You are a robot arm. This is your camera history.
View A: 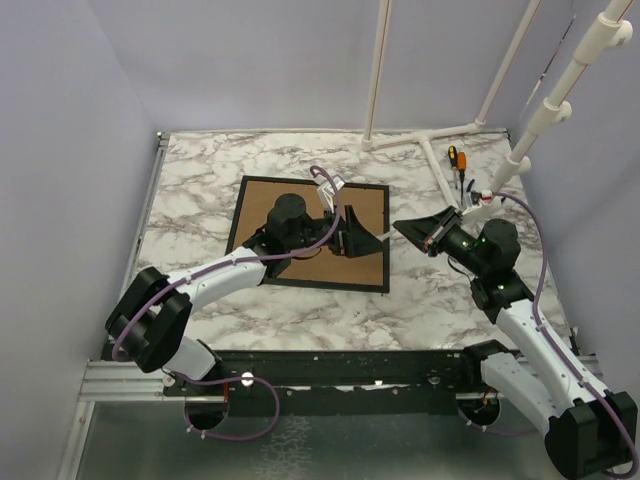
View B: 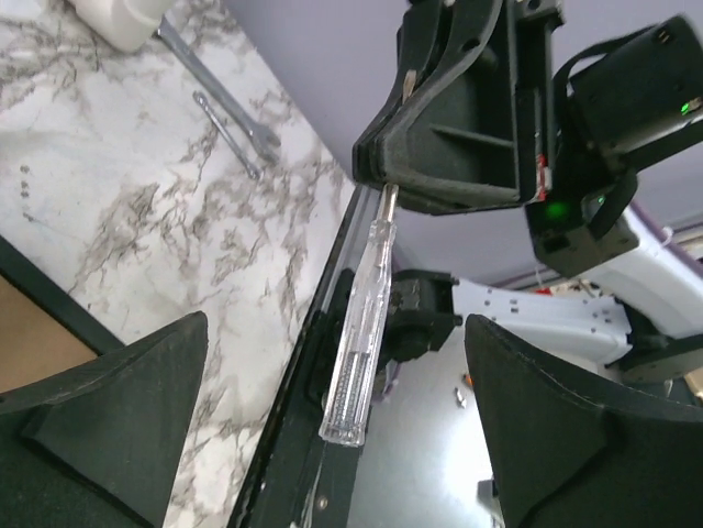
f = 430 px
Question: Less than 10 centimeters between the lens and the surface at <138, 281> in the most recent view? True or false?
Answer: False

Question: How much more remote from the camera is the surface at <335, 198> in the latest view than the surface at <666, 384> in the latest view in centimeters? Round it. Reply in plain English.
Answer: It's 15 centimeters farther away.

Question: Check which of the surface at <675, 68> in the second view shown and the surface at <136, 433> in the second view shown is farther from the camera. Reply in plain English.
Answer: The more distant is the surface at <675, 68> in the second view shown.

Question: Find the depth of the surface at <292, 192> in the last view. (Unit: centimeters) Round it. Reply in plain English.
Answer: 54 centimeters from the camera.

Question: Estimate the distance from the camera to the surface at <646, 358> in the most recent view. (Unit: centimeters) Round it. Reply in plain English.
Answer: It's roughly 44 centimeters from the lens.

